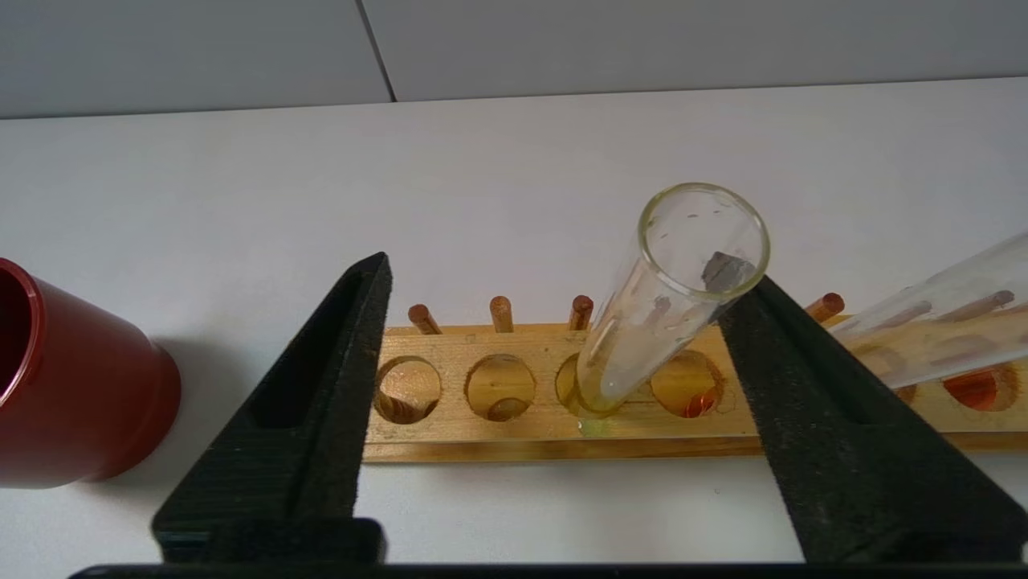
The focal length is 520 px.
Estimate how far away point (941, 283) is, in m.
0.096
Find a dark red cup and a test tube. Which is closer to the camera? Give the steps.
Dark red cup: pixel (87, 375), depth ≈ 20.0 cm
Test tube: pixel (948, 328), depth ≈ 9.5 cm
Comparison: 9.5 < 20.0
Closer to the camera: test tube
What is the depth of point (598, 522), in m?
0.231
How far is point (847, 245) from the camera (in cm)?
28.0
